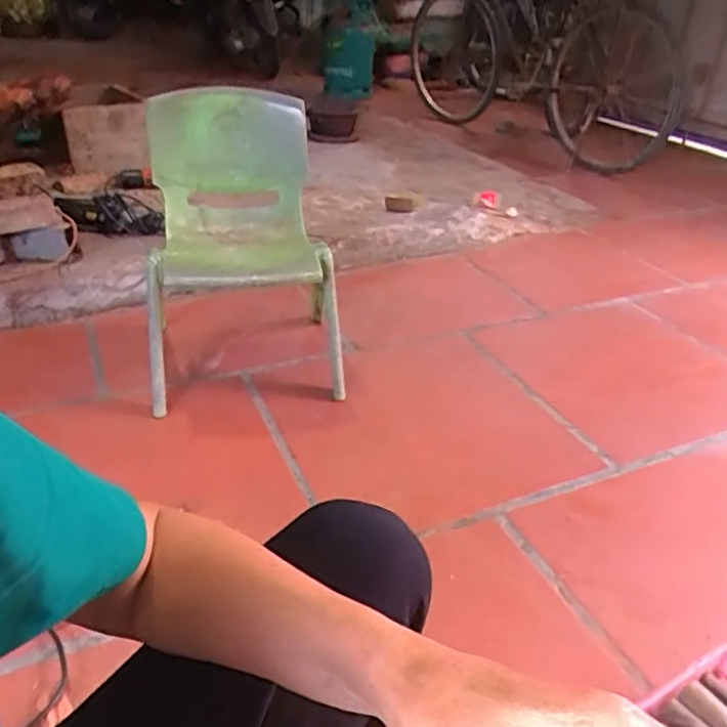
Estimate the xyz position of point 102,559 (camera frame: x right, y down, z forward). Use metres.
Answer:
(-0.134, 0.101, 0.323)

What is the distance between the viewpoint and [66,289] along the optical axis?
1338 mm

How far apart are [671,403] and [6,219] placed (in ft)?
4.695

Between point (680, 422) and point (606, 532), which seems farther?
point (680, 422)

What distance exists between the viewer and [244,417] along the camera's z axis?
1.122 m

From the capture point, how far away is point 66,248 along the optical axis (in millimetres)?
1381

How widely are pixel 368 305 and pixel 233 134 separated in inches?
21.88

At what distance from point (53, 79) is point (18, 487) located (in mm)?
2059

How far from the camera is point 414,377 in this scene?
4.214 feet

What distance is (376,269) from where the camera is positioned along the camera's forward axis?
5.461 feet

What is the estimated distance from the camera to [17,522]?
0.273m

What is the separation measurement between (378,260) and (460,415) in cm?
69.5

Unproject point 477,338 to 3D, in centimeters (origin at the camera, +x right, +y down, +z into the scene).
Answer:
(25.9, -5.7, 143.1)

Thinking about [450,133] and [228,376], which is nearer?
[228,376]

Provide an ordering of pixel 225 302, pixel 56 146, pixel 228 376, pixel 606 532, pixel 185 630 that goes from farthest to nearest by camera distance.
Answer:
pixel 56 146, pixel 225 302, pixel 228 376, pixel 606 532, pixel 185 630

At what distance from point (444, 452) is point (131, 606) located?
2.436 feet

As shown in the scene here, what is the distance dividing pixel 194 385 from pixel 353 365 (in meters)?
0.324

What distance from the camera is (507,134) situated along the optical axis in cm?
261.4

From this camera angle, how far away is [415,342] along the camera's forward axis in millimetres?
1437

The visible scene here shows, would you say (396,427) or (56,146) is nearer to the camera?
(396,427)

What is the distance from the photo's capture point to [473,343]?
1418mm

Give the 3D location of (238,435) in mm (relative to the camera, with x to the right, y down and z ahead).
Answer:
(-217, 125, 1089)

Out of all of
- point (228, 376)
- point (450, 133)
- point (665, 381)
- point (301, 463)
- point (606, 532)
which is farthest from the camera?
point (450, 133)
